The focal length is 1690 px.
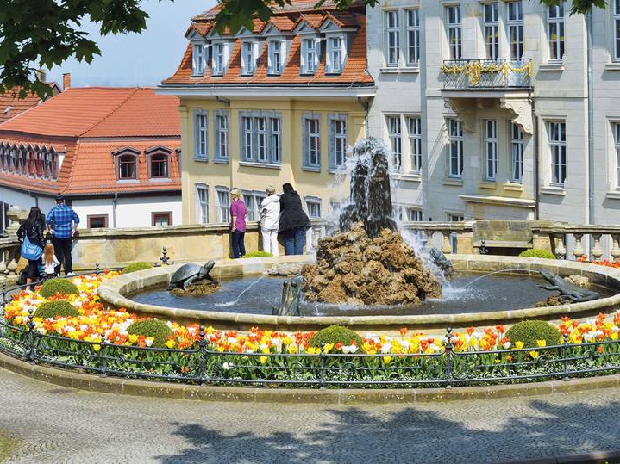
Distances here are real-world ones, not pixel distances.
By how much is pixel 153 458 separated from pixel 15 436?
179 centimetres

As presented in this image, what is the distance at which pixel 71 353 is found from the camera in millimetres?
19947

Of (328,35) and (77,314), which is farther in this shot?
(328,35)

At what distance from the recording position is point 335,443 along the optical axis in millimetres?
16231

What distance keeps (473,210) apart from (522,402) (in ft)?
106

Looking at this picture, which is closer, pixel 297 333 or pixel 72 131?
pixel 297 333

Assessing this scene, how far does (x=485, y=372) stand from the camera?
18.6 meters

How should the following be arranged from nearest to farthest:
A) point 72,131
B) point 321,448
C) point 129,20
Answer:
point 129,20 < point 321,448 < point 72,131

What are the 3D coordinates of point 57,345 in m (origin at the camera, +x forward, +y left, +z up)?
(20.33, 3.05, -1.38)

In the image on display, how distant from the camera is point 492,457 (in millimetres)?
15566

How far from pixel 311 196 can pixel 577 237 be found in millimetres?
24872

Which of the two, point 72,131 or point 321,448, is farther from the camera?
point 72,131

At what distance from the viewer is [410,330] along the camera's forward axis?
19804mm

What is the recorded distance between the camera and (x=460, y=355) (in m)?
18.5

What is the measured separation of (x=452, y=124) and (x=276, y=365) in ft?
107

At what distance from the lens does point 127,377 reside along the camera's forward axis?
62.8ft

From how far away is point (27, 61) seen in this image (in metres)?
12.9

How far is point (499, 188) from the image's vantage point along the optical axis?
160 feet

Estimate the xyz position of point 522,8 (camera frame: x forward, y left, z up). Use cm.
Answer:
(4677, -587, 619)

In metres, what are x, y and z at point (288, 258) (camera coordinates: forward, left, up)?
(28.70, 0.37, -0.45)

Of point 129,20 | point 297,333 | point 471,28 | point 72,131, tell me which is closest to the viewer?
point 129,20

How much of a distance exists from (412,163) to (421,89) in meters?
2.65

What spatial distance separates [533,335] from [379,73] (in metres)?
35.3
